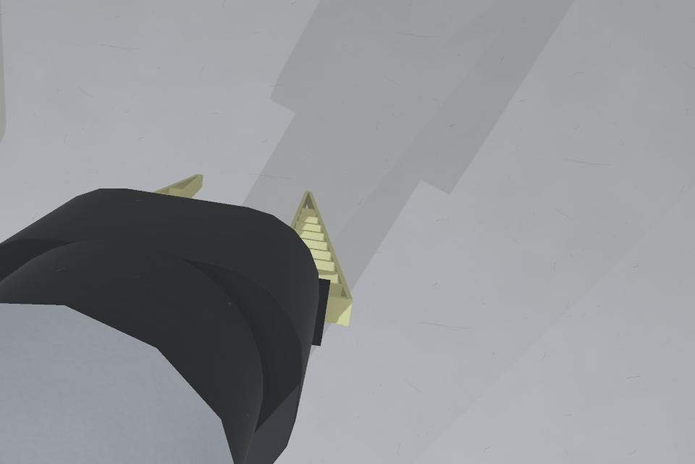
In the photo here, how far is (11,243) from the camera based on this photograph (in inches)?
6.40

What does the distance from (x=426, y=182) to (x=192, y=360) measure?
0.42 m

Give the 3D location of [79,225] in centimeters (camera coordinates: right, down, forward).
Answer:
(-6.2, -0.1, 17.2)

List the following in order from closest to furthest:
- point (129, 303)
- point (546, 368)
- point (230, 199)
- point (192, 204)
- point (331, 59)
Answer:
point (129, 303)
point (192, 204)
point (546, 368)
point (230, 199)
point (331, 59)

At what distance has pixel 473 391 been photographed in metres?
0.49

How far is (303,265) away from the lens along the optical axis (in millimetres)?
195

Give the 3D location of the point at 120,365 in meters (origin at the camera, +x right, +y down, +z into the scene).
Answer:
(-0.033, 0.020, 0.110)

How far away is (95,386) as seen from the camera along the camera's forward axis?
0.338ft

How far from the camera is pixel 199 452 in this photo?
0.364 feet

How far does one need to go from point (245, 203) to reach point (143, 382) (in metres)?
0.43

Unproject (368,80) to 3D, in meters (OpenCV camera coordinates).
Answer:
(0.016, -0.116, 0.570)

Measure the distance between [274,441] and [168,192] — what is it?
0.530 ft

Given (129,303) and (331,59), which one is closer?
(129,303)

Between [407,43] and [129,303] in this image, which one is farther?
[407,43]

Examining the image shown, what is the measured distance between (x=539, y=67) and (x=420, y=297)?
206 millimetres

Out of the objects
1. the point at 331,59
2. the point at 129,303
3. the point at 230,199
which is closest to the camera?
the point at 129,303

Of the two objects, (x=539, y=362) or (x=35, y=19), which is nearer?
(x=539, y=362)

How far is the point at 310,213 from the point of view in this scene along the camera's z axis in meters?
0.31

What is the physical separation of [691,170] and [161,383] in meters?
0.52

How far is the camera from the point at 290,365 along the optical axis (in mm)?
168

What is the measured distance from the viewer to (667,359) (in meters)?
0.49

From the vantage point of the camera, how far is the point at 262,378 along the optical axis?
0.17 metres

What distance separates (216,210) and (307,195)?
0.14 metres
